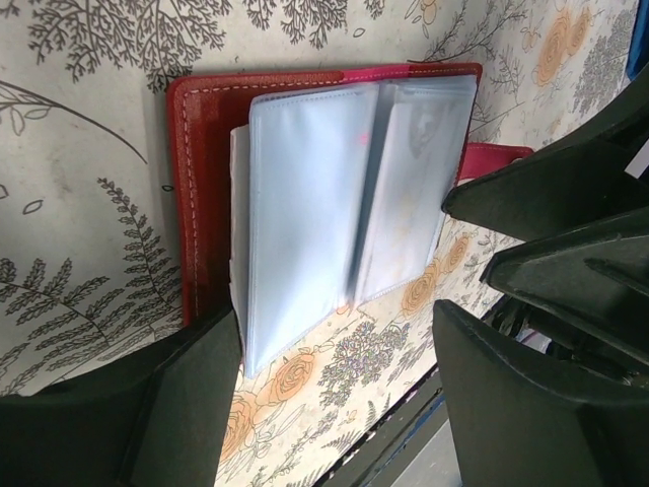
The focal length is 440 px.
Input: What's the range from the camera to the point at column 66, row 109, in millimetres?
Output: 94 millimetres
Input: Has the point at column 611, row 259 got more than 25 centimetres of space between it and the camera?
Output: no
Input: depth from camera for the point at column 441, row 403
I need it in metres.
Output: 0.409 metres
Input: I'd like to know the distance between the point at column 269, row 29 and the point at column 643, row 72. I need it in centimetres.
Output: 18.3 centimetres
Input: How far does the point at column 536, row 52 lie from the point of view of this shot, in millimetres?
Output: 252 millimetres
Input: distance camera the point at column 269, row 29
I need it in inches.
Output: 4.7 inches
